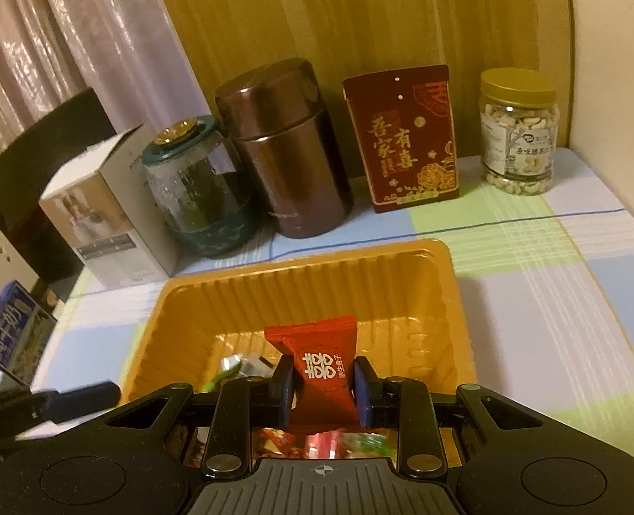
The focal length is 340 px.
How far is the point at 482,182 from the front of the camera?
399 millimetres

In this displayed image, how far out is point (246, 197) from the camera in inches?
16.06

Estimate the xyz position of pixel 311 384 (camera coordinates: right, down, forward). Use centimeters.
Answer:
(-0.2, 4.8, 12.3)

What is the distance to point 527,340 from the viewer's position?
24.2cm

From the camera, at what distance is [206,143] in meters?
0.351

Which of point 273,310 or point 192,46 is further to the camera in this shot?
point 192,46

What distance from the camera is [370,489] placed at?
4.8 cm

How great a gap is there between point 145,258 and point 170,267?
0.041 meters

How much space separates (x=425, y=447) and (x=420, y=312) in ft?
0.755

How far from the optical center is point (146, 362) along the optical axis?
10.52 inches

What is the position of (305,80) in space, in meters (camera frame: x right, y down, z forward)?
(-0.012, -0.178, 0.311)

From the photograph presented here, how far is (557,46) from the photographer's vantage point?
309mm

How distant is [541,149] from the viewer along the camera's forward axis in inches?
12.43

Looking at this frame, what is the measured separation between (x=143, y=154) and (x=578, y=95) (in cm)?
59.4

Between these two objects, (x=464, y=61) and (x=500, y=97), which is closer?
(x=500, y=97)

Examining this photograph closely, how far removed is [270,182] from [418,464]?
1.148ft

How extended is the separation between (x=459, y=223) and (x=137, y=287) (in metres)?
0.434

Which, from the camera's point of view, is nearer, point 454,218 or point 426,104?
point 426,104

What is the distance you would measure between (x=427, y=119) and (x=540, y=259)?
18.4 cm

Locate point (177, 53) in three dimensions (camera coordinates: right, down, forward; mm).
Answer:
(-533, -793, 1066)

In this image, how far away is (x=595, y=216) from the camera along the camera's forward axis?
30.5cm
